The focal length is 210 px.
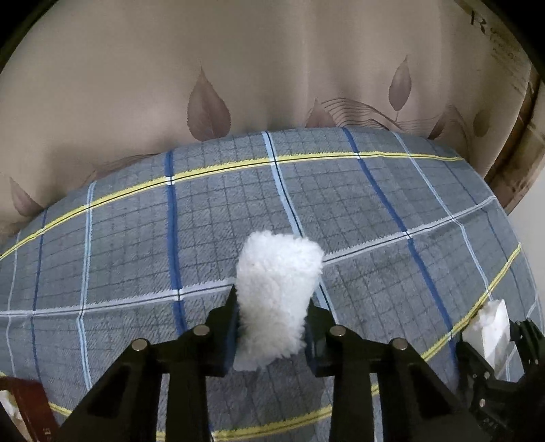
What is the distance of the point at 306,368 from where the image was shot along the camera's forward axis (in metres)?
0.115

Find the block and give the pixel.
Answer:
[491, 326]

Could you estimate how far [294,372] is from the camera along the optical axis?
11.4cm

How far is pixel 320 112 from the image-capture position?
8.70 inches

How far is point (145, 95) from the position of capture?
139 mm

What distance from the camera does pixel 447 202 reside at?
20.1 cm

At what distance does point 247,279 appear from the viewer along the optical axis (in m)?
0.104

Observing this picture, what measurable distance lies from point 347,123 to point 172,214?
0.245 m

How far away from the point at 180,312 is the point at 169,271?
33mm

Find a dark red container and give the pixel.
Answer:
(23, 405)

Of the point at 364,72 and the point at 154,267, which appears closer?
the point at 154,267

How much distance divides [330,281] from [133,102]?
9.39 inches

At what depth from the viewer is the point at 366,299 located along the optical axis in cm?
14.0

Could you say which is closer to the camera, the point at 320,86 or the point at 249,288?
the point at 249,288

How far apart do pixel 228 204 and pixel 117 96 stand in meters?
0.159

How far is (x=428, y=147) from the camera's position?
10.44 inches

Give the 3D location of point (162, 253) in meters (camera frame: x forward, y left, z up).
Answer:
(0.153, 0.086, -0.015)

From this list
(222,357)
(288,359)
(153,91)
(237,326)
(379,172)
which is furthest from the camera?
(379,172)

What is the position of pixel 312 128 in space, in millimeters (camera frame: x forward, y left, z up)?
(227, -53, 130)
